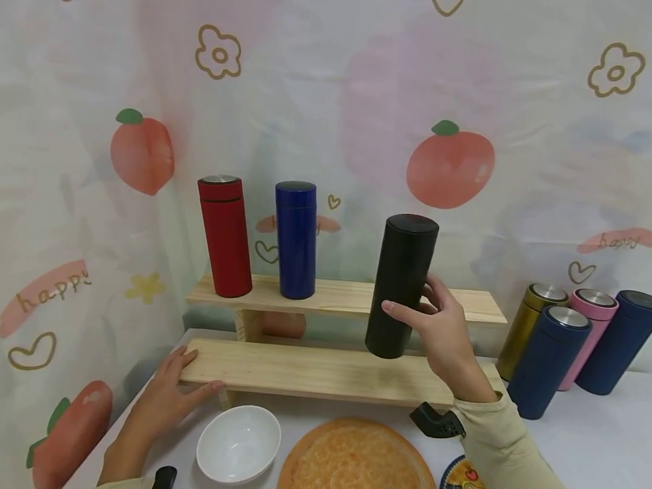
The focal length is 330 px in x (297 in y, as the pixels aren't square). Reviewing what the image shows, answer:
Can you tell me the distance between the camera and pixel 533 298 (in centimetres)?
54.3

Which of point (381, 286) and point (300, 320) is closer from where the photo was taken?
point (381, 286)

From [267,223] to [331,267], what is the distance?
15.9 centimetres

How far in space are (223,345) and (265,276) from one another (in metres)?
0.157

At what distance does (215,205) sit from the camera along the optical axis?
20.20 inches

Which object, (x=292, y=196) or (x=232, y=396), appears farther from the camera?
(x=232, y=396)

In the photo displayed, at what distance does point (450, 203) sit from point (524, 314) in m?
0.252

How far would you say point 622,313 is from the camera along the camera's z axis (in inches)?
20.29

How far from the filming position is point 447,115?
1.679 feet

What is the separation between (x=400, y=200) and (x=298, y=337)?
1.300 ft

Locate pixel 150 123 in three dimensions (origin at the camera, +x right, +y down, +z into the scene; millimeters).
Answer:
(-313, -239, 595)

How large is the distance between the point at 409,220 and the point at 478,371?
20.2 cm

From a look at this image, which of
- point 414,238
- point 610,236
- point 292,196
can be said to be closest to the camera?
point 414,238

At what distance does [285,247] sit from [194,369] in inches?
10.68

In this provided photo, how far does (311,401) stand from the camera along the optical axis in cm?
58.6

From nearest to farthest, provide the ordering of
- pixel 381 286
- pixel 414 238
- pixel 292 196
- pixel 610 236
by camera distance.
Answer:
pixel 414 238, pixel 381 286, pixel 292 196, pixel 610 236

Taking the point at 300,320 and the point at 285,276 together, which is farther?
the point at 300,320

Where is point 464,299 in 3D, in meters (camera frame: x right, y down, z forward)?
(0.252, 0.112, 0.585)

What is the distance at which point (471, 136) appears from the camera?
1.742 feet

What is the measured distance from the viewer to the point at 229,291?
1.907 feet

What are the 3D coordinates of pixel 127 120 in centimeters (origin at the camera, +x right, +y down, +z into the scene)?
(-32.1, -22.3, 54.2)

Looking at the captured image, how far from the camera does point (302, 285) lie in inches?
22.52

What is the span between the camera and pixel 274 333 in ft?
2.388
